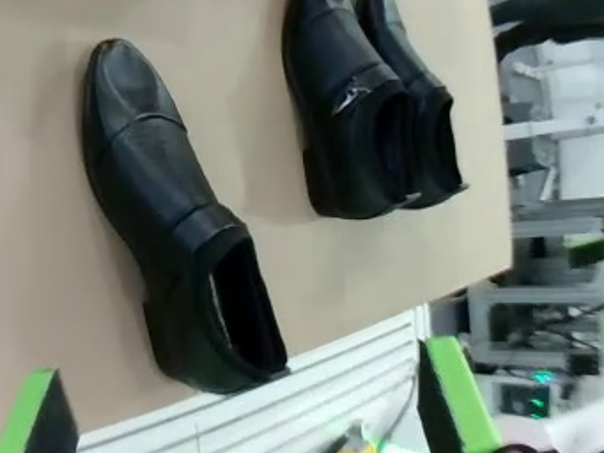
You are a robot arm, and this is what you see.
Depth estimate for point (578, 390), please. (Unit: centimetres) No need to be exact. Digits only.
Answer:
271
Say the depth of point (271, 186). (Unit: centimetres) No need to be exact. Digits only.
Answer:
60
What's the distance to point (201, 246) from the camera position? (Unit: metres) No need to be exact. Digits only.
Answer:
0.41
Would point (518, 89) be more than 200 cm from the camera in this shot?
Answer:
yes
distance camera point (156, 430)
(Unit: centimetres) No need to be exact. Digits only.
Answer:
66
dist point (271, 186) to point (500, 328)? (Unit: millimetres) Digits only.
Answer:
2517
